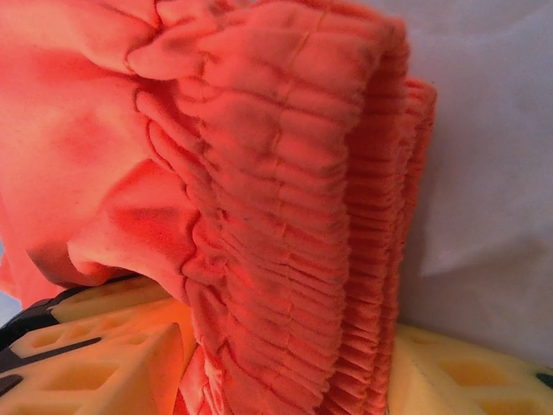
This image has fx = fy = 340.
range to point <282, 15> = 5.6 cm
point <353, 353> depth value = 7.8 cm
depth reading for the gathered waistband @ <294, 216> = 6.6 cm
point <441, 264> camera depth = 8.1 cm
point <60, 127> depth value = 8.9 cm
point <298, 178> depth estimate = 6.2 cm
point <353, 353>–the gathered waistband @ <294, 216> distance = 3.7 cm
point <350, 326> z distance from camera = 7.5 cm
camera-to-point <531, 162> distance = 6.5 cm
